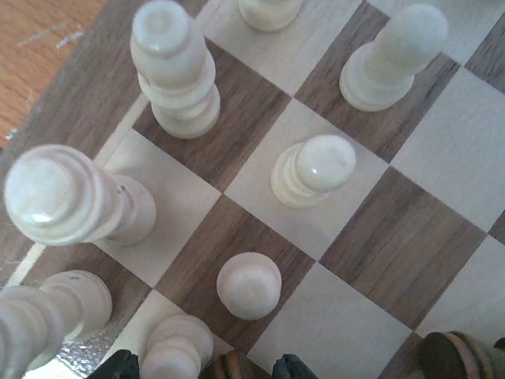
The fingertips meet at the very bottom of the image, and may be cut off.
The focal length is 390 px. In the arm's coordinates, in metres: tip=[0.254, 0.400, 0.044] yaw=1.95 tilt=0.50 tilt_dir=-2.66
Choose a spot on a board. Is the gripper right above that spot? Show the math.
Board: at (410, 252)
Where the gripper would land: (210, 368)
Offset right in the image ≈ 0.051 m
Offset up in the image ≈ 0.028 m
Image right, in the arm's axes = (cos(yaw), sin(yaw)) = (cos(1.95), sin(1.95)) = (-0.370, 0.929)
Image up, in the arm's axes = (-sin(yaw), cos(yaw)) = (-0.929, -0.370)
Move = offset right × image right + offset up × image up = 0.051 × (-0.370, 0.929) + 0.028 × (-0.929, -0.370) = (-0.045, 0.037) m
Target = tip + move = (0.254, 0.400) + (-0.045, 0.037) = (0.209, 0.437) m
Distance to move = √((-0.045)² + 0.037²) = 0.058 m
Lined up (within 0.02 m)? 0.058 ≥ 0.02, so no
